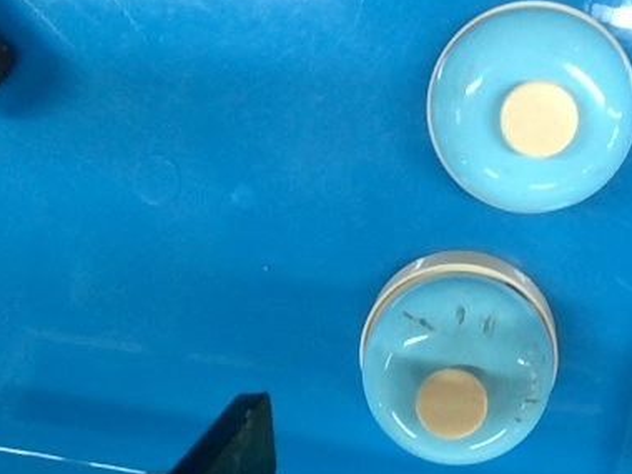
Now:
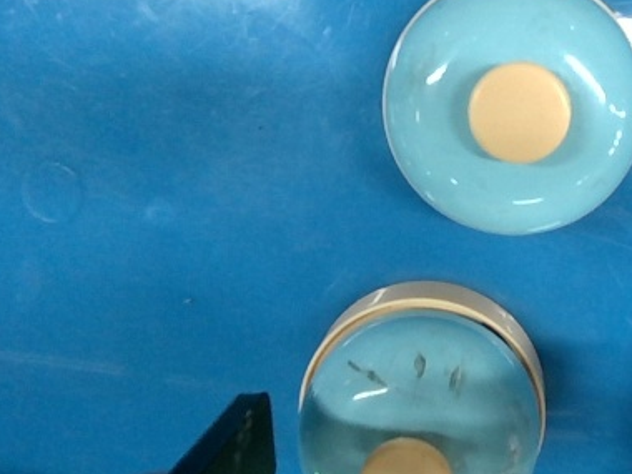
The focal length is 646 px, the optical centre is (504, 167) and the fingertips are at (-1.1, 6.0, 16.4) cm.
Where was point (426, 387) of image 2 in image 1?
[465, 331]
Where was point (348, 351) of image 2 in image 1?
[402, 304]
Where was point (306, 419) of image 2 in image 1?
[370, 358]
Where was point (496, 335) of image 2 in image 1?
[518, 292]
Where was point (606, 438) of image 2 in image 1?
[605, 379]
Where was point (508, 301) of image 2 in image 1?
[526, 266]
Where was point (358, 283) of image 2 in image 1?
[406, 252]
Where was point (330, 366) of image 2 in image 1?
[388, 316]
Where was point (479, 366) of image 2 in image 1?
[506, 316]
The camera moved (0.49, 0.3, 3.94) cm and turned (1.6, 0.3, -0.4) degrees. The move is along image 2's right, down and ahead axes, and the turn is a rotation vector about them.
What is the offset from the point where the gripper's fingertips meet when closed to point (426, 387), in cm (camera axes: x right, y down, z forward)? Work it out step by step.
Same point in image 1: (465, 331)
Lens distortion: small
With the camera's turn undone = (465, 331) rotated by (-1.6, -0.3, 0.4) degrees = (460, 350)
Disparity in y = 350 − 387 = -37 px
Pixels from centre = 350 − 167 = 183 px
Depth = (focal length × move down − pixels from centre × move ahead) ÷ disparity = (646 × 0.3 − 183 × 3.94) ÷ (-37) = (193.8 − 721.02) ÷ (-37) = -527.22 ÷ (-37) = 14.2 cm
Right of the camera = (x − centre x) × depth ÷ focal length = (426 − 504) × 14.2 ÷ 646 = -1.7 cm
Down from the camera = (y − centre y) × depth ÷ focal length = (387 − 167) × 14.2 ÷ 646 = 4.8 cm
Offset = (right, down, depth) − fingertips = (-1.7, 4.8, 14.2) − (-1.1, 6.0, 16.4) = (-0.6, -1.2, -2.2) cm
If I closed now, would that point be between the fingertips? maybe
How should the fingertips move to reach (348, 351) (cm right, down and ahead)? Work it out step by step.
Same point in image 1: (402, 304)
Lens distortion: small
With the camera's turn undone = (402, 304) rotated by (-1.6, -0.3, 0.4) degrees = (397, 322)
Disparity in x = 397 − 348 = 49 px
Pixels from centre = 397 − 504 = -107 px
Depth = (focal length × move right − pixels from centre × move ahead) ÷ disparity = (646 × 0.49 − (-107) × 3.94) ÷ 49 = (316.54 − (-421.58)) ÷ 49 = 738.12 ÷ 49 = 15.1 cm
Right of the camera = (x − centre x) × depth ÷ focal length = (348 − 504) × 15.1 ÷ 646 = -3.6 cm
Down from the camera = (y − centre y) × depth ÷ focal length = (351 − 167) × 15.1 ÷ 646 = 4.3 cm
Offset = (right, down, depth) − fingertips = (-3.6, 4.3, 15.1) − (-1.1, 6.0, 16.4) = (-2.5, -1.7, -1.3) cm
If I closed now, would that point be between the fingertips? no
